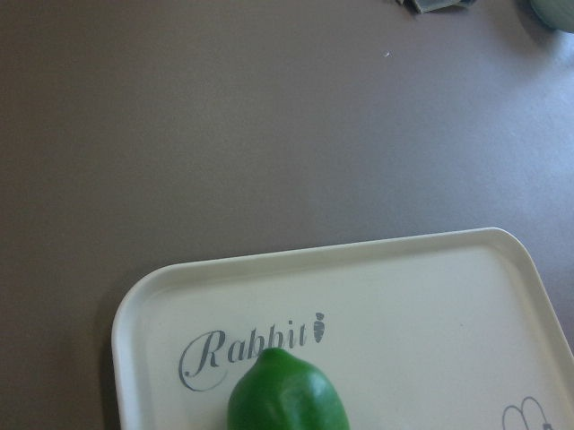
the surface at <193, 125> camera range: 26 centimetres
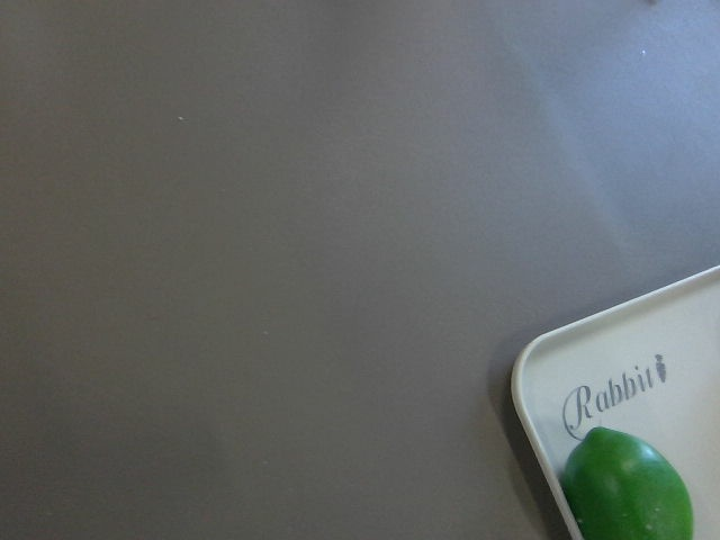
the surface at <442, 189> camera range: 33 centimetres
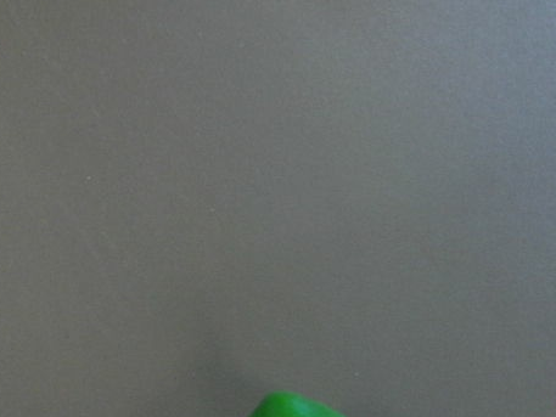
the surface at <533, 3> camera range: 22 centimetres
